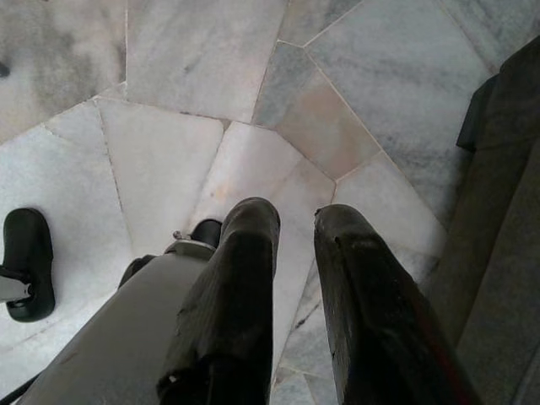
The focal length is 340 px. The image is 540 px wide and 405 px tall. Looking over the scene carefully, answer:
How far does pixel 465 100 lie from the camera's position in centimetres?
67.4

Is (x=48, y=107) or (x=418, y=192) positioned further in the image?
(x=418, y=192)

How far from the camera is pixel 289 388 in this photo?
0.660m

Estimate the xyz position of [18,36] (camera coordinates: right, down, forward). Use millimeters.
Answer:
(-434, -284, 588)

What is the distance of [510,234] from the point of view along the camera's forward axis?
16.23 inches

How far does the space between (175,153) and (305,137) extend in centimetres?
24.5

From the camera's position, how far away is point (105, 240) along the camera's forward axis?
0.620 m

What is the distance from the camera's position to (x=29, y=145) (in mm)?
595

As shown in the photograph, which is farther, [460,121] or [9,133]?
[460,121]

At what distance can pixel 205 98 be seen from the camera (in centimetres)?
62.3

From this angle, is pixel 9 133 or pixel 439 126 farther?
pixel 439 126

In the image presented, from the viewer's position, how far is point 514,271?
15.18 inches

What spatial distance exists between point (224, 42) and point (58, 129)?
1.104ft

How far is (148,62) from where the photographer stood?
611mm

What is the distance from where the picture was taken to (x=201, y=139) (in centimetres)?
62.5

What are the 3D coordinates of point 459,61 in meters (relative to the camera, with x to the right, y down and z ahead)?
(0.386, -0.277, 0.670)

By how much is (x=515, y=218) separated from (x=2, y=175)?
0.812m

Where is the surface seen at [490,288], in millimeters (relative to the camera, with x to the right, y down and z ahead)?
(277, 111, 414)

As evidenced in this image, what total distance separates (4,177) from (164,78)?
33.8 cm

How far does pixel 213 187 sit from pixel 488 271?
45.5 cm
